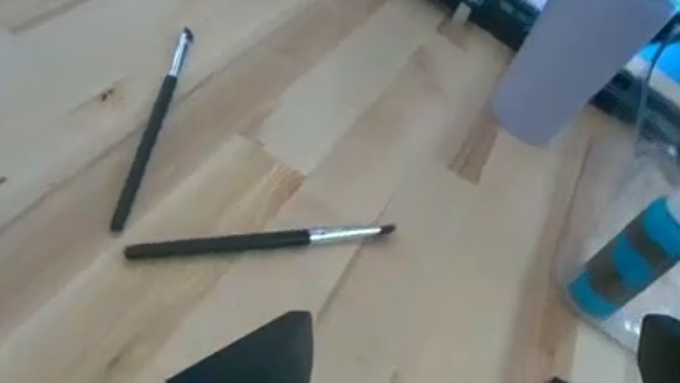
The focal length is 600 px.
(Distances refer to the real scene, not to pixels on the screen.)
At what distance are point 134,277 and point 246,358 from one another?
183 millimetres

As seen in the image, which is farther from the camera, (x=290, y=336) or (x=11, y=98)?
(x=11, y=98)

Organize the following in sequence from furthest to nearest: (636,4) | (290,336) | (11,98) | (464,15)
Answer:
(464,15) → (636,4) → (11,98) → (290,336)

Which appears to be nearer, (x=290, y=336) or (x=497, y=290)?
(x=290, y=336)

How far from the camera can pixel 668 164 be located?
522mm

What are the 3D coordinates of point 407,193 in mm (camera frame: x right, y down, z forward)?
(41, 1, 353)

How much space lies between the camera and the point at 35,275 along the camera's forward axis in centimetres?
24.0

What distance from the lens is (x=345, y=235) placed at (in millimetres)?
308

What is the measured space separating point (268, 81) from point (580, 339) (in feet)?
0.792

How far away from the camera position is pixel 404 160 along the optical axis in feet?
1.222

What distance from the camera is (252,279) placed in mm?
274

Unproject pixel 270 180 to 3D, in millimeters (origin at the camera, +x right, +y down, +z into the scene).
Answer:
(-35, -5, 319)

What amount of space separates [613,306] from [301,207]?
187mm

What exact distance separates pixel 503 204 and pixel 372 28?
17.9cm

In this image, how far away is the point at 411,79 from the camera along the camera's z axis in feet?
1.444

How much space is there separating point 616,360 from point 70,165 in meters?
0.303

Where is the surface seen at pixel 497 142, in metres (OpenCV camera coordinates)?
(0.117, -0.036, 0.430)

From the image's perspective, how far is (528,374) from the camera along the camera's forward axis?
0.961 feet

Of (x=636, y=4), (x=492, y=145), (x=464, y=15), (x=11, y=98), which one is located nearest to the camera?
(x=11, y=98)

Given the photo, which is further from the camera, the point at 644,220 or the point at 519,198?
the point at 519,198

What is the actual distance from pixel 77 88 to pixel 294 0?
0.188m

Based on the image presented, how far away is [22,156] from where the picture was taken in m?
0.276

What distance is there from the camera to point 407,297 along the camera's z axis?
0.980 ft
